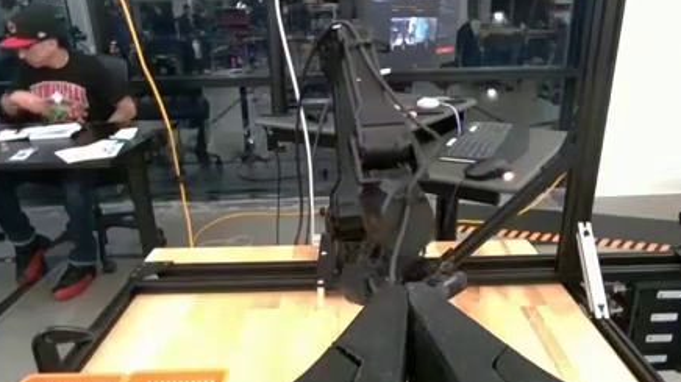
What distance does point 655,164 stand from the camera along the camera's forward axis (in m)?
3.15

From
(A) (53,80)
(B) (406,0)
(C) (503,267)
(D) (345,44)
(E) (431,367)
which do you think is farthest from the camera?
(A) (53,80)

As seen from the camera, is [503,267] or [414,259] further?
[503,267]

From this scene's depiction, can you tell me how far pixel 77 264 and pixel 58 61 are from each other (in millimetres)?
943

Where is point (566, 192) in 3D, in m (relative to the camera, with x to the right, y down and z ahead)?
(0.354, 0.003, 0.780)

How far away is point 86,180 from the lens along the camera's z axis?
2.25m

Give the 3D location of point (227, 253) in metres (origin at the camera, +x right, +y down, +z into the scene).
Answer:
(-0.218, 0.121, 0.980)

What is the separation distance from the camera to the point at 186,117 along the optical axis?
3471 millimetres

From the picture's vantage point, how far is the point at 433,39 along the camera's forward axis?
1.48 metres

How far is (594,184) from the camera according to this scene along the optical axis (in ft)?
2.47

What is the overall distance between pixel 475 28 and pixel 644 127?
1.25m

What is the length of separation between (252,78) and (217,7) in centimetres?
48.7

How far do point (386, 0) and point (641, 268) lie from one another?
81.6 cm

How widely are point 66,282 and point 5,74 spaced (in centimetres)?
168.2

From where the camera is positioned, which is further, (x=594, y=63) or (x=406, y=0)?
(x=406, y=0)

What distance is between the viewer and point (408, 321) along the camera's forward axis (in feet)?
0.27

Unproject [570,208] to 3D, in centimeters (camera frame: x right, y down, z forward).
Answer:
(35.8, 2.7, 77.0)

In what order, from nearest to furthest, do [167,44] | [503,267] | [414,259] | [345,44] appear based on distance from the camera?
[414,259]
[345,44]
[503,267]
[167,44]

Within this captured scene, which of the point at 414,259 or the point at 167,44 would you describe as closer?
the point at 414,259

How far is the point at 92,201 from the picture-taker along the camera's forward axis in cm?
231.9

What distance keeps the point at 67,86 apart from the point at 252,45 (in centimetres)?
132.5

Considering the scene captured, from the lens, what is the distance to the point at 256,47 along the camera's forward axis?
3.37m

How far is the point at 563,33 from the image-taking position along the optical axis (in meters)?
3.40
